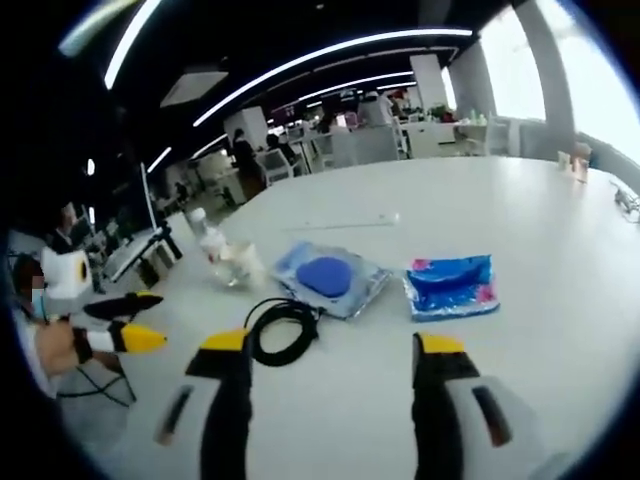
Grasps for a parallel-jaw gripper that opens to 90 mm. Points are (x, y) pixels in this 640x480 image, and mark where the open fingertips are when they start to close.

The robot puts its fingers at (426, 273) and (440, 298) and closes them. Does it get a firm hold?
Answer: Yes

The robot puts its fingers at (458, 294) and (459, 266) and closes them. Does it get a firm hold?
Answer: Yes

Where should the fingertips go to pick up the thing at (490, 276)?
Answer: [[427, 267], [447, 301]]

